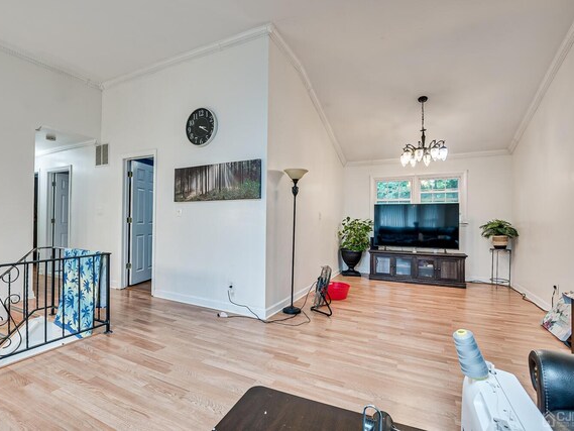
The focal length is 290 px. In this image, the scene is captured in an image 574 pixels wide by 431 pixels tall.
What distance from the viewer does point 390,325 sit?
10.6 feet

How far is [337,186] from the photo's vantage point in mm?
6189

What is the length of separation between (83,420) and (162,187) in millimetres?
2952

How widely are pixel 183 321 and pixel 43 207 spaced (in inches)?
178

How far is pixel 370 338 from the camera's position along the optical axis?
285 cm

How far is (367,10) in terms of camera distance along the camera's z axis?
10.00 feet

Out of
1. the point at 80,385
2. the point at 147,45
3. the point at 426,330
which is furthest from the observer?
the point at 147,45

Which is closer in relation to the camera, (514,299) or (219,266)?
(219,266)

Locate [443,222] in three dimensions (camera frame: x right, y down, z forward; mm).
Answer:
(3000, 136, 5691)

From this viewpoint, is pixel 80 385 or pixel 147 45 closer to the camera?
pixel 80 385

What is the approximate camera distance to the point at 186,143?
3.86 m

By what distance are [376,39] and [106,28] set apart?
317 centimetres

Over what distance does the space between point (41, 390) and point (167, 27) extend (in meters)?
3.64

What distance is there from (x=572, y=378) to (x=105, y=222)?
529cm

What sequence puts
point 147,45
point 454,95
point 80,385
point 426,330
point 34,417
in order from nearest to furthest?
point 34,417 < point 80,385 < point 426,330 < point 147,45 < point 454,95

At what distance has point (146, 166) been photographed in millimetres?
4841

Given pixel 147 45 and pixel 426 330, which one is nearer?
pixel 426 330

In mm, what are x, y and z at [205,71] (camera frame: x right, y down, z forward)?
(-1075, -1884, 3748)

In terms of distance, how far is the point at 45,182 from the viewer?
5.49 m

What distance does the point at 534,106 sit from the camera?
14.2ft

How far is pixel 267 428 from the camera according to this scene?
3.32ft

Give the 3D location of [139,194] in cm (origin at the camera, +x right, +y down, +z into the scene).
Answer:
(-244, -35, 469)

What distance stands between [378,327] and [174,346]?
2086mm
